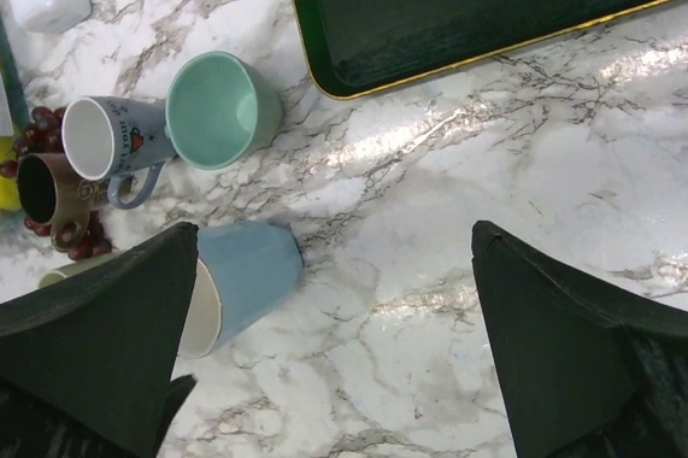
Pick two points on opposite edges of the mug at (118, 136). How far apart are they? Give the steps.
Real span: about 9.6 cm
Opposite edges: (118, 98), (118, 207)
Span in the image = 207 - 98 = 109 px
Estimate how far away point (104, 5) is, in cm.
48.7
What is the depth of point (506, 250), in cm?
11.6
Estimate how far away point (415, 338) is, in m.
0.365
